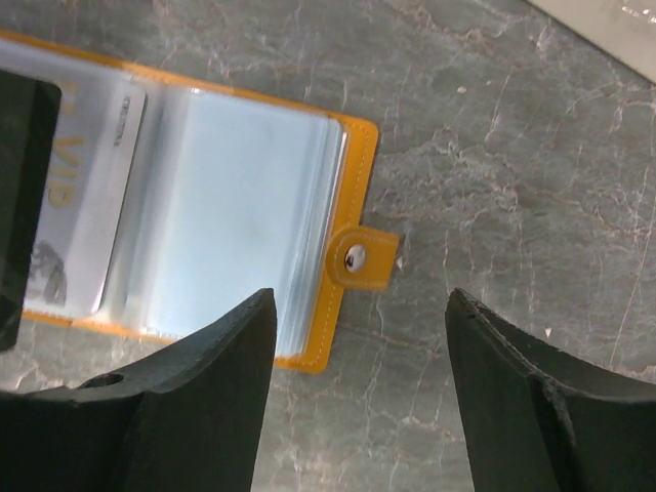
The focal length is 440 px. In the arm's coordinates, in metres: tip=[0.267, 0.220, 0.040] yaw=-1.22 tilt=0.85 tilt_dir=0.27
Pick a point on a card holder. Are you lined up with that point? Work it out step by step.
Card holder: pixel (215, 212)
Where the gripper would land if lowered straight down: (355, 286)
Gap right in the picture ≈ -0.053 m
Gap up in the picture ≈ 0.029 m
Picture right, in the arm's axes = (cos(yaw), sin(yaw)) = (cos(-1.22), sin(-1.22)) = (0.344, -0.939)
Picture up, in the arm's axes = (-sin(yaw), cos(yaw)) = (0.939, 0.344)
Move = gap right × picture right + gap up × picture up = -0.053 × (0.344, -0.939) + 0.029 × (0.939, 0.344) = (0.009, 0.060) m
Goal = tip + move = (0.267, 0.220) + (0.009, 0.060) = (0.276, 0.280) m
Length of the move = √(0.009² + 0.060²) = 0.061 m
Lined up (within 0.02 m)? 0.061 ≥ 0.02, so no
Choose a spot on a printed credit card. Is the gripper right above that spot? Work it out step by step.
Printed credit card: pixel (104, 99)
Where the gripper would land if lowered straight down: (355, 286)
Gap right in the picture ≈ -0.092 m
Gap up in the picture ≈ 0.070 m
Picture right, in the arm's axes = (cos(yaw), sin(yaw)) = (cos(-1.22), sin(-1.22)) = (0.344, -0.939)
Picture up, in the arm's axes = (-sin(yaw), cos(yaw)) = (0.939, 0.344)
Move = gap right × picture right + gap up × picture up = -0.092 × (0.344, -0.939) + 0.070 × (0.939, 0.344) = (0.034, 0.110) m
Goal = tip + move = (0.267, 0.220) + (0.034, 0.110) = (0.301, 0.330) m
Length of the move = √(0.034² + 0.110²) = 0.115 m
Lined up (within 0.02 m)? 0.115 ≥ 0.02, so no
